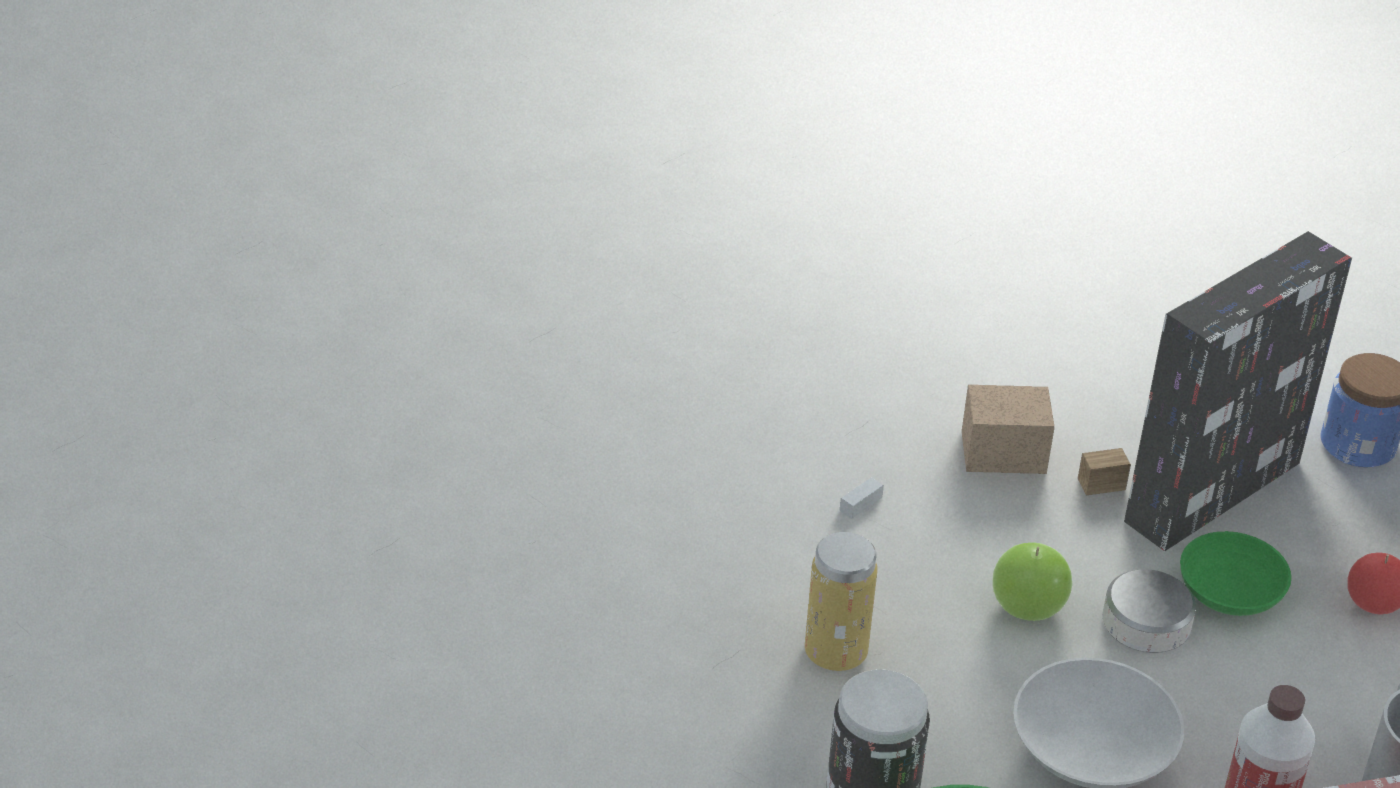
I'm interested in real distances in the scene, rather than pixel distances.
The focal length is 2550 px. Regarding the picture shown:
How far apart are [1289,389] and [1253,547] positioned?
161mm

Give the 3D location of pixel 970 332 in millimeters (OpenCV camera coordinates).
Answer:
(294, -67, 2771)

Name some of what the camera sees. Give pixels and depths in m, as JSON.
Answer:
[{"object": "jar", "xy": [879, 732], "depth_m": 2.165}, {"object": "box", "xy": [1235, 388], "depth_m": 2.432}]

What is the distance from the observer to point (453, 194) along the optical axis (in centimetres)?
292.8

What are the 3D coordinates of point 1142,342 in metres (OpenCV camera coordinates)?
(0.481, -0.056, 2.769)

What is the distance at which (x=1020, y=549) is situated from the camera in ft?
7.938

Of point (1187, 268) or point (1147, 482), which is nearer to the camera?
point (1147, 482)

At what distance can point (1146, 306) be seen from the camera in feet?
9.242

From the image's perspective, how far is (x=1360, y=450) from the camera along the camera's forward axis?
2606 millimetres

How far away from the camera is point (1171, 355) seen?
7.853ft

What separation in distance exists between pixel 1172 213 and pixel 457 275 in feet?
2.722

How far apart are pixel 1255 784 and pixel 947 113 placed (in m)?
1.125

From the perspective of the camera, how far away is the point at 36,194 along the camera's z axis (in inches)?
114.12

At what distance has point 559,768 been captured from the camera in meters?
2.280

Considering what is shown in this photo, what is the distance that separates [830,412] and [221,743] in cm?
73.9

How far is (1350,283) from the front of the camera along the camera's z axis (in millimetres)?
2862

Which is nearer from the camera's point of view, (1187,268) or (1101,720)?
(1101,720)

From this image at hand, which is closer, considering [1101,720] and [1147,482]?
[1101,720]
